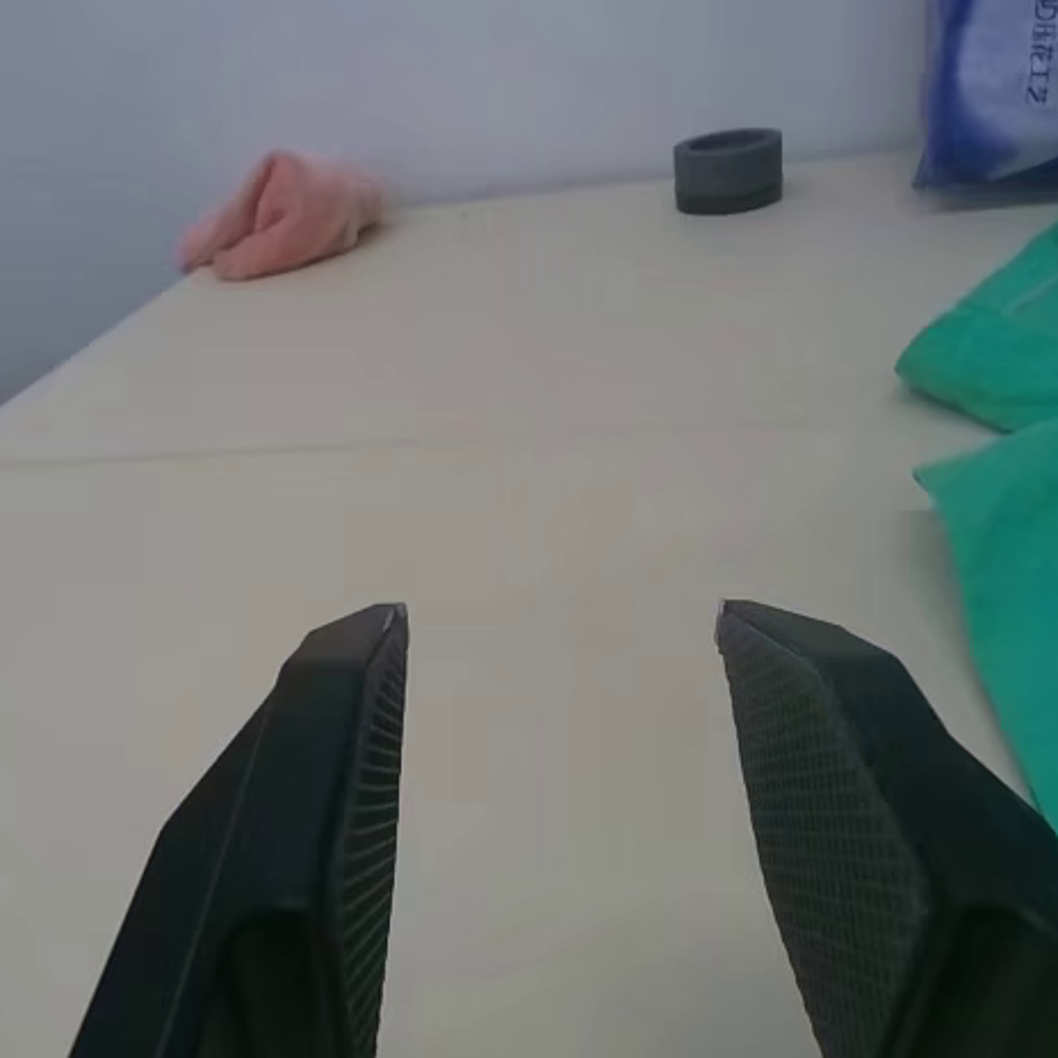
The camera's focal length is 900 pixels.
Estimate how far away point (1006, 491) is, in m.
0.214
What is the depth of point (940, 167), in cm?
44.9
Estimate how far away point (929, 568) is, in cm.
22.1
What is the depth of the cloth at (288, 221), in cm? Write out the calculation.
True size ≈ 10.7 cm
Edges: (229, 279), (346, 167)
Apparent size = √((346 - 229)² + (279 - 167)²) = 162 px
Distance from the camera = focal length · true size / apparent size = 900 · 10.7 / 162 = 59.4 cm
